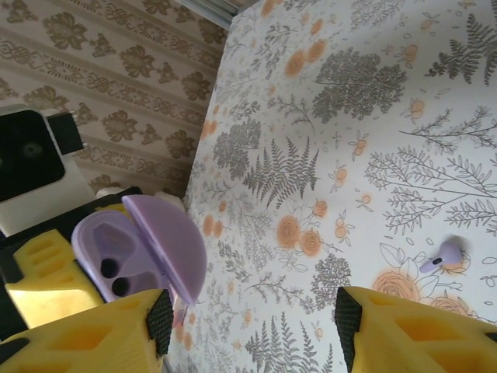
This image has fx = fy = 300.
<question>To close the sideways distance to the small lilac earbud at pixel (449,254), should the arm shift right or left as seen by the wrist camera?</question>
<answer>Right.</answer>
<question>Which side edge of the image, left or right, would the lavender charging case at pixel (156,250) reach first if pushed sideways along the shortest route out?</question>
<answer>Left.</answer>
